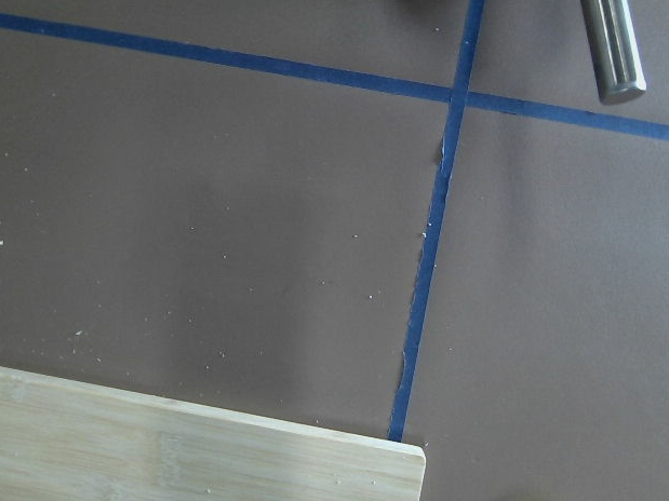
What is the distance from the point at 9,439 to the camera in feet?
1.116

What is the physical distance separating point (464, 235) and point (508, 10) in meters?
0.153

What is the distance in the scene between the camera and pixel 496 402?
0.344 m

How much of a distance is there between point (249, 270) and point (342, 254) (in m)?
0.065

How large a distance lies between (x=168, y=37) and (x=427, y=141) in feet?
0.625

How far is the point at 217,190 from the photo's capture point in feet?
1.128

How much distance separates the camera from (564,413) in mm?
343

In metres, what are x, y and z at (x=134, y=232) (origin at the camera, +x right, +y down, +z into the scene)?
(-0.139, -0.012, 0.347)

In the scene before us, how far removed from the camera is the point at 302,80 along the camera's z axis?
13.32 inches

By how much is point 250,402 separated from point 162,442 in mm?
63

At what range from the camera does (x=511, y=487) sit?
346mm

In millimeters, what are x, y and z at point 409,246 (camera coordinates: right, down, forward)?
(51, -3, 341)

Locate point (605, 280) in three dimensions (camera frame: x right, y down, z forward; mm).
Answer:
(184, 20, 338)

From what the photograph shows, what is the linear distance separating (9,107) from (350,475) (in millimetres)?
346

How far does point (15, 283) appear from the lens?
1.155 ft

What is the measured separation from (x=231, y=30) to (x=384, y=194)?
152mm

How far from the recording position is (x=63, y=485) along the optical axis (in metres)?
0.340

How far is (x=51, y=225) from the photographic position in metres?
0.349
